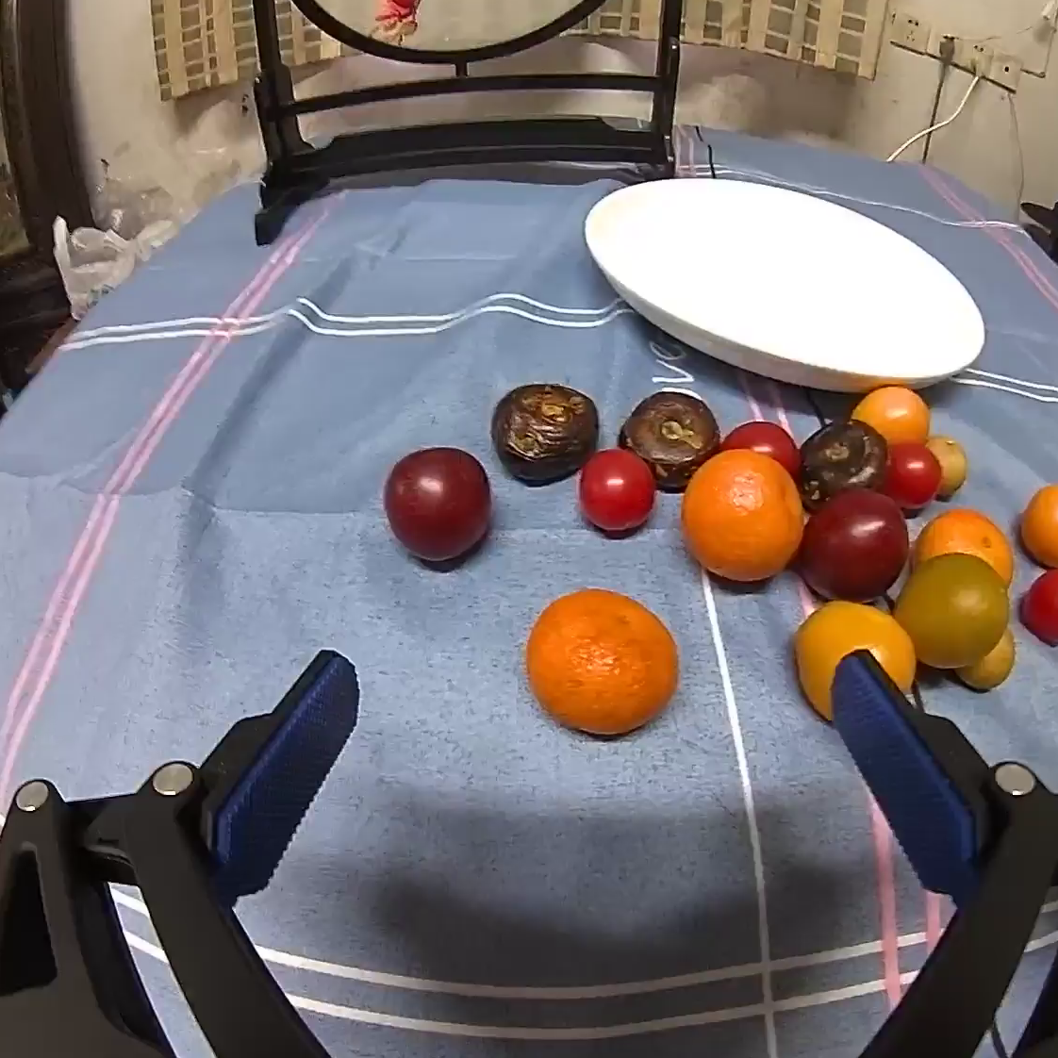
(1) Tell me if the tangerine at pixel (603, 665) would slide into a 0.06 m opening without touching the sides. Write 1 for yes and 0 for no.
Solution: 1
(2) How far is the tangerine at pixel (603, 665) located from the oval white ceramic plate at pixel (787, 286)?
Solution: It comes to 11.6 in.
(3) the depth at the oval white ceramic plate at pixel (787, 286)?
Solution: 13.6 in or so.
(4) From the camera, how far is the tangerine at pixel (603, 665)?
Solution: That's 5.8 in.
